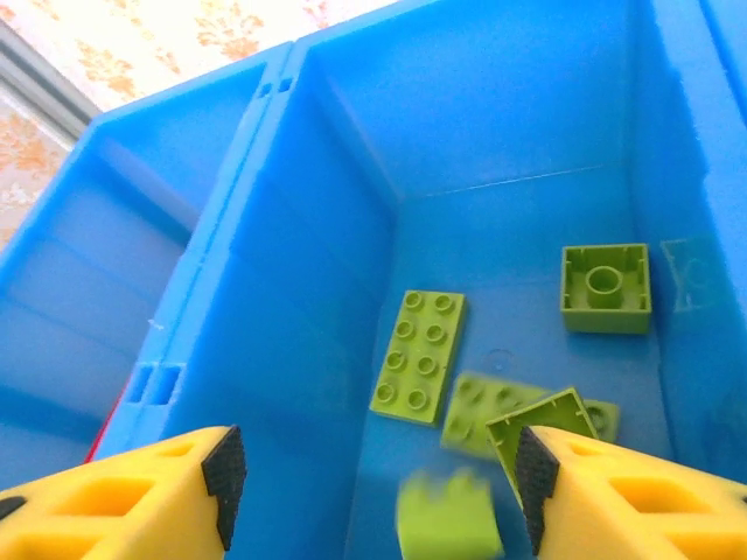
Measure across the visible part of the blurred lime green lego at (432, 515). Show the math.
Actual size ≈ 3.3 cm
Edge pixels: (396, 515), (495, 515)
Apparent size = 495 − 396 = 99 px
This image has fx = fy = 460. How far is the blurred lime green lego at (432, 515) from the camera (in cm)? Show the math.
Depth = focal length × actual size ÷ apparent size = 460 × 3.3 ÷ 99 = 15.3 cm
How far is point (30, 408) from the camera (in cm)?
22.6
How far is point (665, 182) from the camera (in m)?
0.136
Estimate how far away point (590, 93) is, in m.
0.200
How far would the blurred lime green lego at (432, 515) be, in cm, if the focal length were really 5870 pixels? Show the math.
Depth = focal length × actual size ÷ apparent size = 5870 × 3.3 ÷ 99 = 195.7 cm
